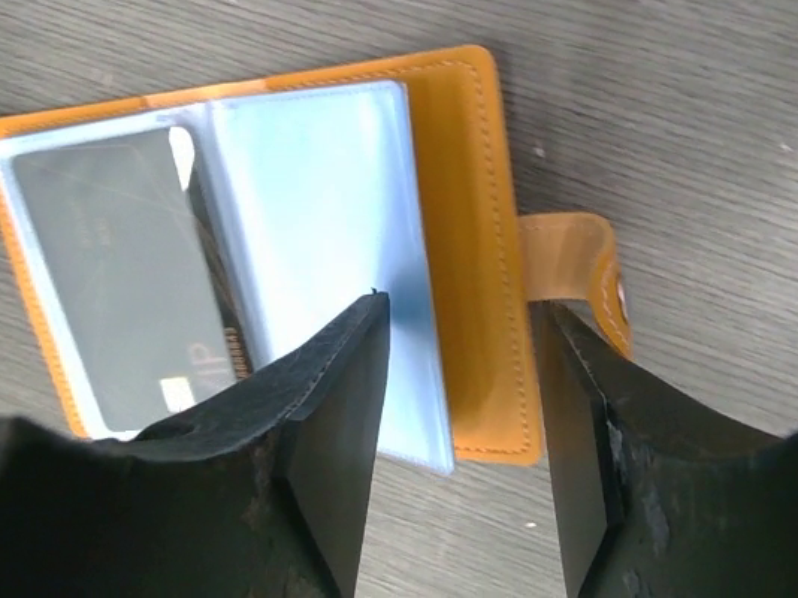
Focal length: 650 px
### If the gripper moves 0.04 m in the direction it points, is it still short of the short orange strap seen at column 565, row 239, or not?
No

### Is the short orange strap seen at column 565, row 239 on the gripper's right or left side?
Right

